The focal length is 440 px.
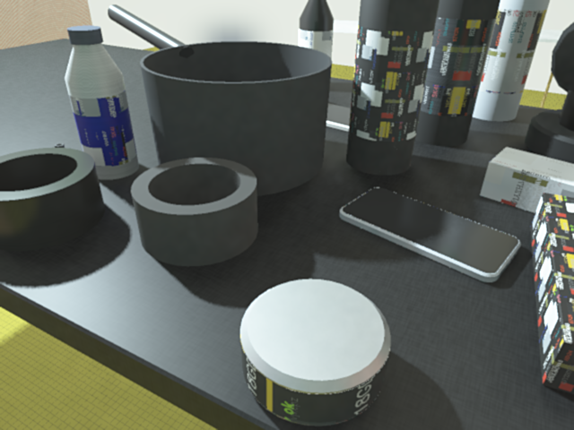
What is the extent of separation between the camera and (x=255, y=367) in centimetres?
22.7

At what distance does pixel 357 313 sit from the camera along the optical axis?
0.254 m

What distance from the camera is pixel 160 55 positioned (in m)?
0.496

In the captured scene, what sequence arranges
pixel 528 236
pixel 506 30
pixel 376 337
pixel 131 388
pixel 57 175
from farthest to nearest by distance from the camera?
pixel 131 388, pixel 506 30, pixel 57 175, pixel 528 236, pixel 376 337

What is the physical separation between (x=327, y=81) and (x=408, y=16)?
9.5cm

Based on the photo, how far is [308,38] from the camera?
0.733 meters

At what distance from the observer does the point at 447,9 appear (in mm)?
490

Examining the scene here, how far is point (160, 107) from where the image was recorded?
1.376ft

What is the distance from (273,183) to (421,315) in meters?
0.204

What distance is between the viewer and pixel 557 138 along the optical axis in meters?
0.507

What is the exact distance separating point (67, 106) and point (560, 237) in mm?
679

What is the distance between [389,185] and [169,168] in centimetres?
22.8

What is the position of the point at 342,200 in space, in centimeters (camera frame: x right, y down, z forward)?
(5.5, -1.5, 44.0)

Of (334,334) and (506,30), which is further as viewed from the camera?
(506,30)

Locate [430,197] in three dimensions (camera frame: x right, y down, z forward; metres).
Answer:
(0.146, -0.018, 0.447)

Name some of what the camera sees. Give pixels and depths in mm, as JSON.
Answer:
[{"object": "bottle", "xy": [100, 105], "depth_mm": 431}, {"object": "pot", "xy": [236, 112], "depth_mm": 394}, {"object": "phone", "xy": [433, 233], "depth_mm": 376}]

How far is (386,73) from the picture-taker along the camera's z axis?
0.433 meters

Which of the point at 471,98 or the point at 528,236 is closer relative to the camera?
the point at 528,236
